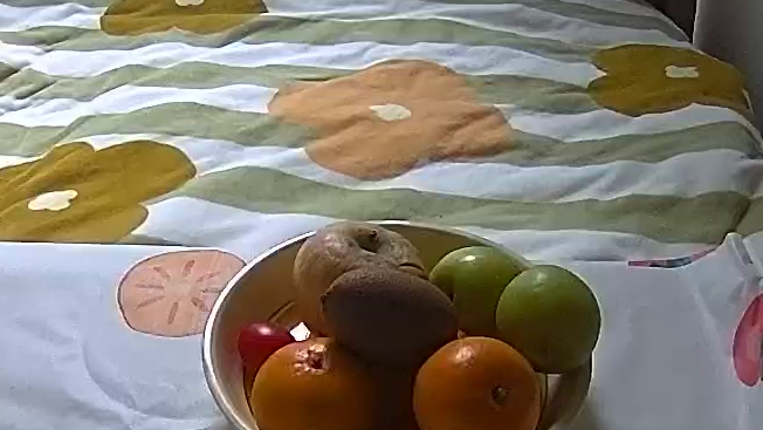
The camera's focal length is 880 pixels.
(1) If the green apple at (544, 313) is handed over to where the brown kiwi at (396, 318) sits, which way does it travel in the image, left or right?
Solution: Left
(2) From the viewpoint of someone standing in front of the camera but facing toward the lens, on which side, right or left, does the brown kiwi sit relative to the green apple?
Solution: Right
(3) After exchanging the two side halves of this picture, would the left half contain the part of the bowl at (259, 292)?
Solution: No
